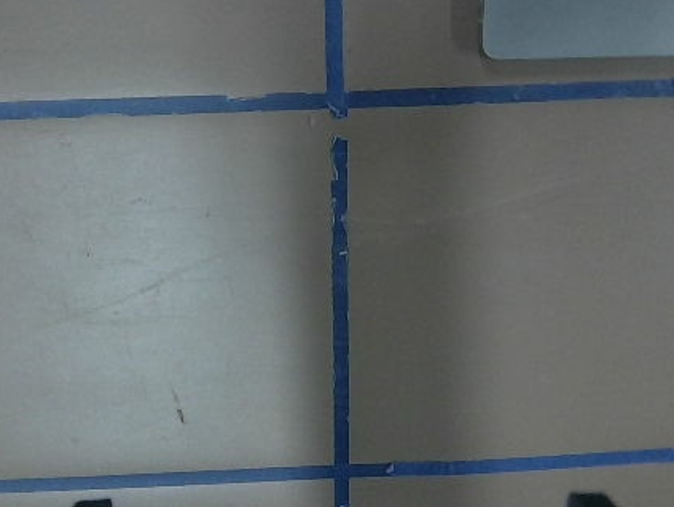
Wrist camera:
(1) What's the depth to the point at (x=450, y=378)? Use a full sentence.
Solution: The point at (x=450, y=378) is at a depth of 0.480 meters.
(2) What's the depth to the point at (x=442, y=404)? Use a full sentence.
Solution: The point at (x=442, y=404) is at a depth of 0.484 meters.
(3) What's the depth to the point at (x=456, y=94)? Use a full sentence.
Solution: The point at (x=456, y=94) is at a depth of 0.434 meters.
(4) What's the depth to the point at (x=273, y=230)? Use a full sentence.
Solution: The point at (x=273, y=230) is at a depth of 0.443 meters.
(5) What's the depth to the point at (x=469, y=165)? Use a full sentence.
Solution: The point at (x=469, y=165) is at a depth of 0.446 meters.
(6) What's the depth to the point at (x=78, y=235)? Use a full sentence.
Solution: The point at (x=78, y=235) is at a depth of 0.432 meters.
